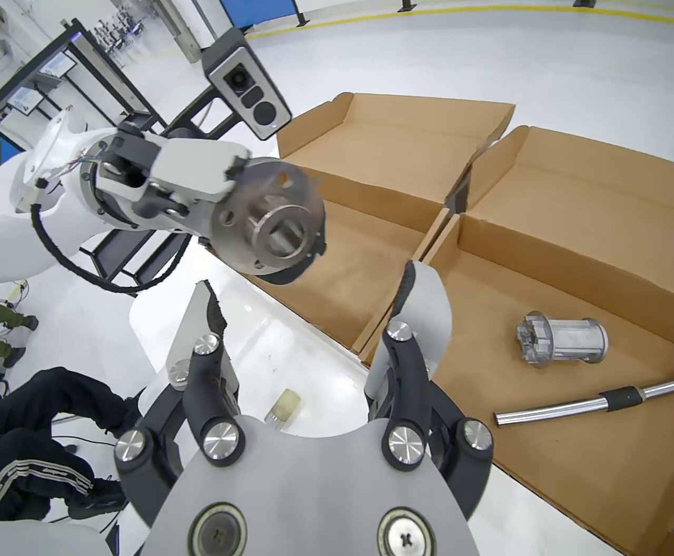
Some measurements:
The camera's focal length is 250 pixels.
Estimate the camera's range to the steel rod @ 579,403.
Roughly 22.2 centimetres from the viewpoint.

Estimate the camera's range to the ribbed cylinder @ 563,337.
Roughly 22.3 centimetres from the viewpoint.

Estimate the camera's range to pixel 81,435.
Roughly 123.0 centimetres from the viewpoint.

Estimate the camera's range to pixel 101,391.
Roughly 102.6 centimetres from the viewpoint.

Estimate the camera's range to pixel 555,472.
Roughly 21.1 centimetres from the viewpoint.

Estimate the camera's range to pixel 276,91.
Roughly 18.2 centimetres from the viewpoint.

